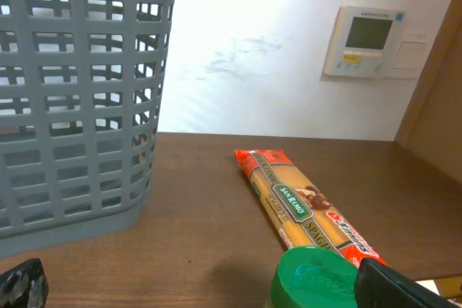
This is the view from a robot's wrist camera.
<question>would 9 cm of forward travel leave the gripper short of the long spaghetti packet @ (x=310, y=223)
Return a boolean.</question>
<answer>True</answer>
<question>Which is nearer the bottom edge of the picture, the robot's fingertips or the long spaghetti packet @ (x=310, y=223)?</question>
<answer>The robot's fingertips</answer>
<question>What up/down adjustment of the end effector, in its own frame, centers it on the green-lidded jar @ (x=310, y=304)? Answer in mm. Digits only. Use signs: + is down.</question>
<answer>+91</answer>
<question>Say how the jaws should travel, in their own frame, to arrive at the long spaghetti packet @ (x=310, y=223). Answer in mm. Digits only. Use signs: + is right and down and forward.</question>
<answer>+125, +136, +218</answer>
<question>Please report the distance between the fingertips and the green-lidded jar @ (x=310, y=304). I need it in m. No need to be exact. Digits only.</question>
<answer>0.13</answer>
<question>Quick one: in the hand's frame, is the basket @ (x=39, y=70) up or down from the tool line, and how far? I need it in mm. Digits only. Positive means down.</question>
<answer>-43</answer>
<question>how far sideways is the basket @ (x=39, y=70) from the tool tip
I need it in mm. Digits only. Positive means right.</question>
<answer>-124</answer>
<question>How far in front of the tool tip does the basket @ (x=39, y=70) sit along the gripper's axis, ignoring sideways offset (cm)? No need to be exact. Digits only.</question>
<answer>16</answer>
